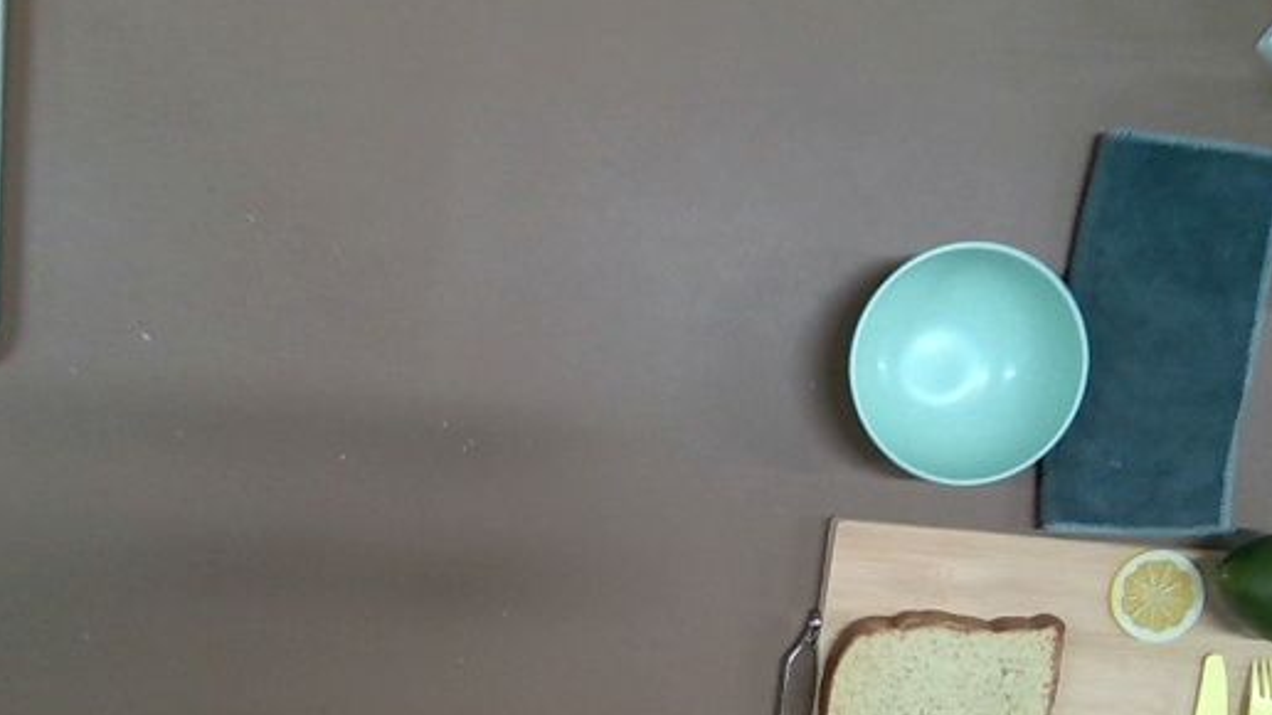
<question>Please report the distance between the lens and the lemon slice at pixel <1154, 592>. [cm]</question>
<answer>58 cm.</answer>
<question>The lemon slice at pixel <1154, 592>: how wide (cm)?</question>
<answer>6 cm.</answer>
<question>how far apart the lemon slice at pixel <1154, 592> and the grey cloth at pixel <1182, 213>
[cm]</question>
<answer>23 cm.</answer>
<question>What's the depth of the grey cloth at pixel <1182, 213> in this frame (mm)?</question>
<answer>564 mm.</answer>
